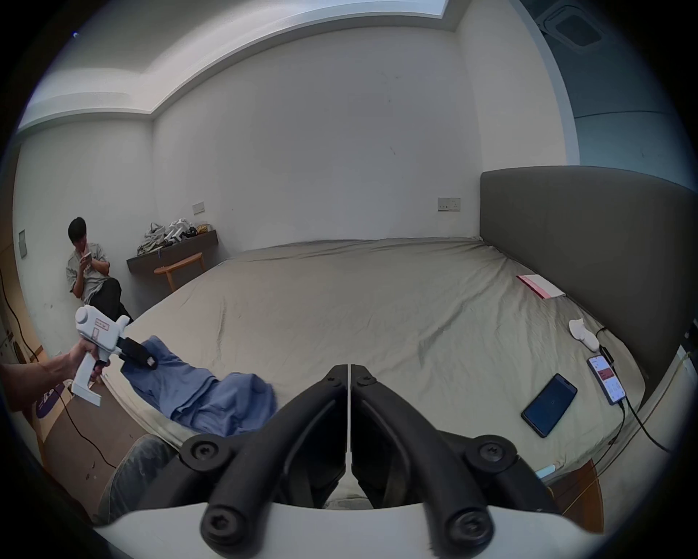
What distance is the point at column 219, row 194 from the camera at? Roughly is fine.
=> I'd say 1.5 m.
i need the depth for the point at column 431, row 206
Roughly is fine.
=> I'd estimate 1.3 m.
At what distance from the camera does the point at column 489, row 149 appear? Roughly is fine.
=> The depth is 1.0 m.
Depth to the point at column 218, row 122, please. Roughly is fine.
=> Looks like 1.2 m.
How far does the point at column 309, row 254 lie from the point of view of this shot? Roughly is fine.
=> Around 1.3 m.
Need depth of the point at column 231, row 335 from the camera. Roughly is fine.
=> Somewhere near 0.6 m.
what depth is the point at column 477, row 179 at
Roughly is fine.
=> Depth: 1.2 m.
